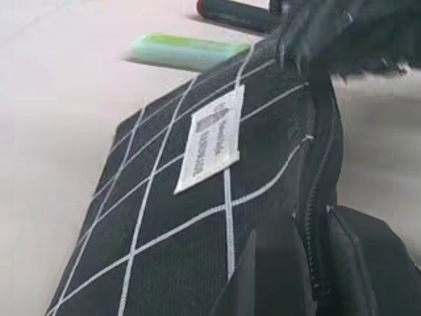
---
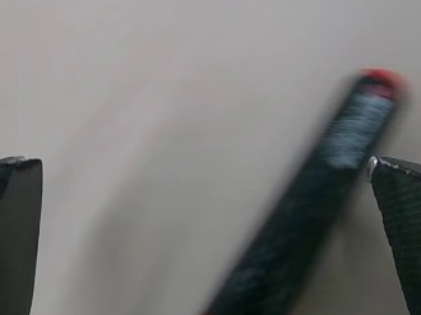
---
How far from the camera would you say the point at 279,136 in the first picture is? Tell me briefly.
Maybe 14.7 cm.
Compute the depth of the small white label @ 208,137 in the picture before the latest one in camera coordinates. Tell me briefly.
Maybe 18.5 cm.
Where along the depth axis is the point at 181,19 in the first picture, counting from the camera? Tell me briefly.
Estimated at 49.3 cm.
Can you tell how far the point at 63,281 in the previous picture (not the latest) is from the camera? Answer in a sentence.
It's roughly 20.0 cm from the lens.
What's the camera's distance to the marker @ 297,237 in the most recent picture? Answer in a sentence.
It's about 12.4 cm away.
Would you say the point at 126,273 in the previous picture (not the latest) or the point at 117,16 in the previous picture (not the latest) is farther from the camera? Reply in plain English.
The point at 117,16 in the previous picture (not the latest), by depth.
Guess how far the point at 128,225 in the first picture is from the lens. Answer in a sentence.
That's 18.0 cm.
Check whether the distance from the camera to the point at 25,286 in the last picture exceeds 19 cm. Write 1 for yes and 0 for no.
0
